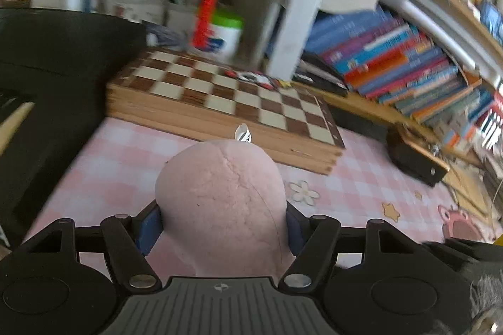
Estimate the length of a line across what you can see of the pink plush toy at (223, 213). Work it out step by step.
True span ≈ 5.9 cm
Edges: (162, 221), (285, 205)
Apparent span = √((285 − 162)² + (221 − 205)²) = 124 px
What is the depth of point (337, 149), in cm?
29.7
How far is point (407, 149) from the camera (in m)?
0.37
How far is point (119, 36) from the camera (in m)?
0.36
